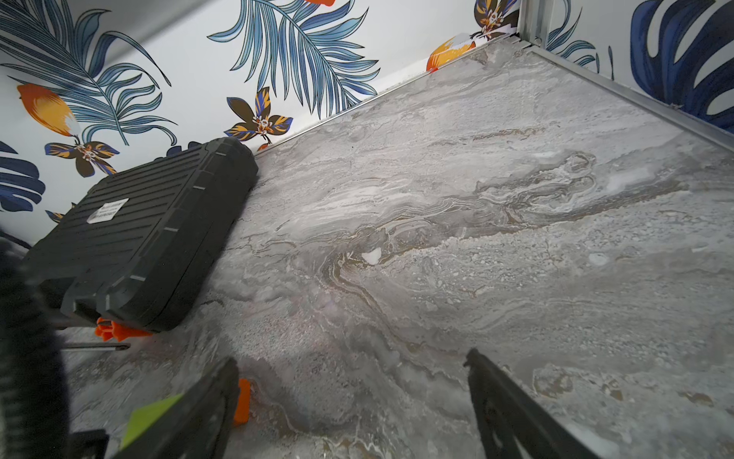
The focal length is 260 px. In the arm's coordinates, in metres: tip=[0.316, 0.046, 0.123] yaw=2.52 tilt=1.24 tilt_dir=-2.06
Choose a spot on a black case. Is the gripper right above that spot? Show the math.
Black case: pixel (123, 270)
Going straight down, the gripper lands at: (416, 421)
Gap right in the image: about -0.276 m
Gap up in the image: about 0.123 m
Image right, in the arm's axes = (cos(yaw), sin(yaw)) = (cos(2.52), sin(2.52)) = (-0.813, 0.582)
Image up, in the arm's axes = (-sin(yaw), cos(yaw)) = (-0.582, -0.813)
Move = gap right * image right + gap up * image up = -0.276 * (-0.813, 0.582) + 0.123 * (-0.582, -0.813) = (0.153, -0.261) m
Goal = tip + move = (0.316, 0.046) + (0.153, -0.261) = (0.469, -0.215) m
Distance to move = sqrt(0.153^2 + (-0.261)^2) = 0.303 m
Lined up (within 0.02 m)? 0.303 >= 0.02, so no
